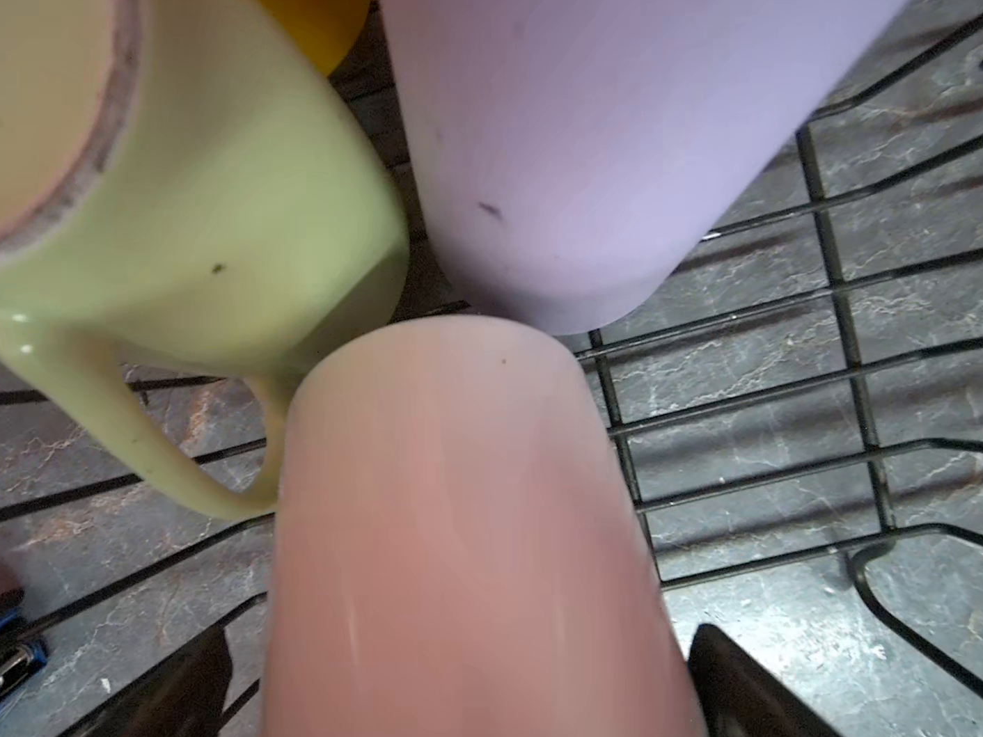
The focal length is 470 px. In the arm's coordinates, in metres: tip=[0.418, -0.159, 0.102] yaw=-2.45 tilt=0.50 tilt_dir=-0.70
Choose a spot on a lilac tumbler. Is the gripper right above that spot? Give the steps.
Lilac tumbler: pixel (603, 97)
Spot straight below the gripper: (474, 531)
Offset right in the picture ≈ 0.021 m
Offset up in the picture ≈ 0.079 m
Picture right, in the arm's axes = (cos(yaw), sin(yaw)) = (cos(-2.45), sin(-2.45)) = (-0.770, -0.638)
Picture up, in the arm's axes = (-sin(yaw), cos(yaw)) = (0.638, -0.770)
Move = offset right × picture right + offset up × picture up = 0.021 × (-0.770, -0.638) + 0.079 × (0.638, -0.770) = (0.034, -0.074) m
Goal = tip + move = (0.418, -0.159) + (0.034, -0.074) = (0.452, -0.233) m
Length of the move = √(0.034² + (-0.074)²) = 0.081 m
Lined up (within 0.02 m)? 0.081 ≥ 0.02, so no
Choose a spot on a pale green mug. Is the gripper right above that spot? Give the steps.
Pale green mug: pixel (79, 147)
Spot straight below the gripper: (474, 531)
Offset right in the picture ≈ -0.044 m
Offset up in the picture ≈ 0.079 m
Picture right, in the arm's axes = (cos(yaw), sin(yaw)) = (cos(-2.45), sin(-2.45)) = (-0.770, -0.638)
Picture up, in the arm's axes = (-sin(yaw), cos(yaw)) = (0.638, -0.770)
Move = offset right × picture right + offset up × picture up = -0.044 × (-0.770, -0.638) + 0.079 × (0.638, -0.770) = (0.084, -0.033) m
Goal = tip + move = (0.418, -0.159) + (0.084, -0.033) = (0.502, -0.192) m
Length of the move = √(0.084² + (-0.033)²) = 0.090 m
Lined up (within 0.02 m)? 0.090 ≥ 0.02, so no
